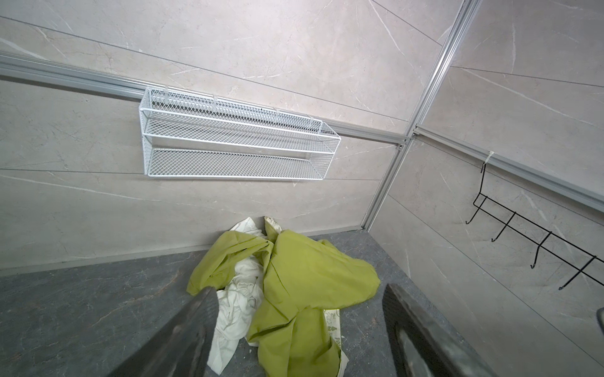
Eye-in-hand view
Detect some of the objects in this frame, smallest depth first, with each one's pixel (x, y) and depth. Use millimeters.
1. white wire mesh shelf: [171, 114], 370 mm
2. green cloth: [216, 270], 510 mm
3. white cloth: [238, 302], 514 mm
4. green cloth: [304, 277], 564 mm
5. black metal hook rack: [481, 198], 659 mm

